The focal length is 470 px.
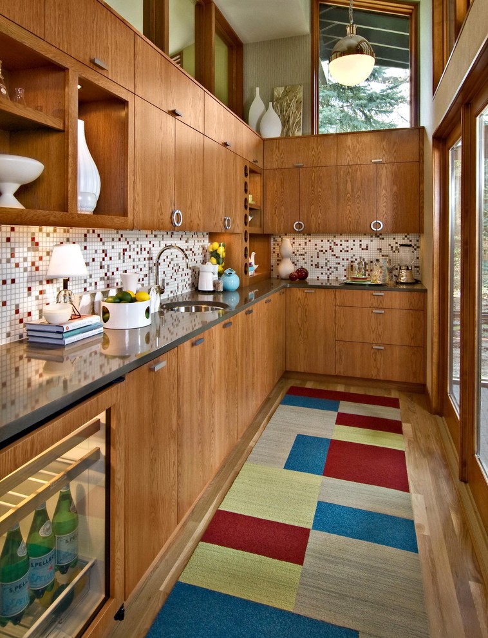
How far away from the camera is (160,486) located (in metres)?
1.87

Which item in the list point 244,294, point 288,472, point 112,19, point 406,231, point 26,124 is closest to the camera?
point 26,124

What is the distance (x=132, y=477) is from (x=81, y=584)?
1.13 ft

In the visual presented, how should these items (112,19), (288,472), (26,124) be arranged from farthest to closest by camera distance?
(288,472) → (112,19) → (26,124)

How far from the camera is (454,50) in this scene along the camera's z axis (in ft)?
8.58

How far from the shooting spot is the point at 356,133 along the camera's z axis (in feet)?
14.5

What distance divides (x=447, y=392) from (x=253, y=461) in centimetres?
159

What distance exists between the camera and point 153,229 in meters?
2.48

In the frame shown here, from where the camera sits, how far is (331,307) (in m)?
4.38

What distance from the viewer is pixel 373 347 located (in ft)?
14.1

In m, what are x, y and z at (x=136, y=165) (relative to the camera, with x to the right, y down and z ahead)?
(-0.52, -0.74, 2.27)

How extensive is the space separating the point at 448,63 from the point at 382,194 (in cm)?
158

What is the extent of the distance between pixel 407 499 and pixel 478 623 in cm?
83

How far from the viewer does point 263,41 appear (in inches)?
192

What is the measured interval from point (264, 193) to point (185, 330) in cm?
300

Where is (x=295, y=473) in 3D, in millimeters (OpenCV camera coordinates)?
(299, 891, 2713)

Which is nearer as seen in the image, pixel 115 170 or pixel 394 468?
pixel 115 170

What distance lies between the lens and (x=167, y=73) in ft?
8.39

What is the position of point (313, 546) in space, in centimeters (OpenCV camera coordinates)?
(31, 100, 206)

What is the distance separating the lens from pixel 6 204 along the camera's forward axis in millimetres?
1618

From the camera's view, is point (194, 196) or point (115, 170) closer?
point (115, 170)

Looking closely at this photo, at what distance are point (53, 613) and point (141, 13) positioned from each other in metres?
2.88
